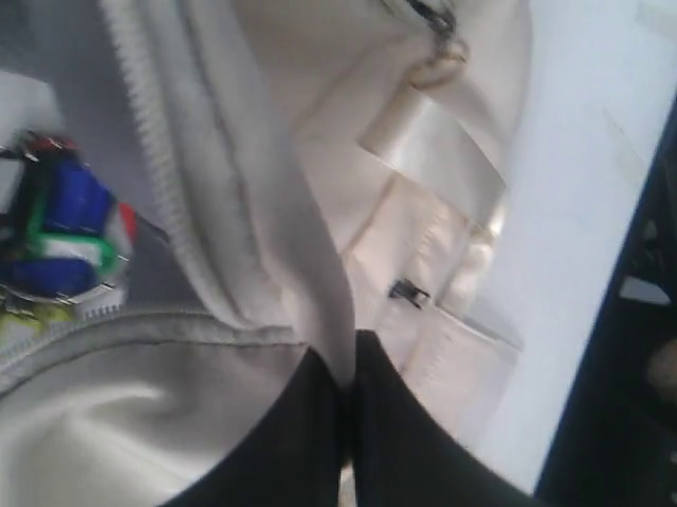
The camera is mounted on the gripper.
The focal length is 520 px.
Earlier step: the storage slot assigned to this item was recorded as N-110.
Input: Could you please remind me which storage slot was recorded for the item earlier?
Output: Slot N-110
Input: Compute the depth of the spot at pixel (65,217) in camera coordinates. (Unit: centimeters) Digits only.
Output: 27.5
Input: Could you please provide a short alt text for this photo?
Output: Black gripper at a pale fabric bag
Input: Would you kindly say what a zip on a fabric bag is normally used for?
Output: It is normally used to open and close the bag.
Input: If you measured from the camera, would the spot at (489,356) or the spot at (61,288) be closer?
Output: spot at (61,288)
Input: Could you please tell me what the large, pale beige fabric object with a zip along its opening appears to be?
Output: It appears to be a soft fabric bag or pouch.
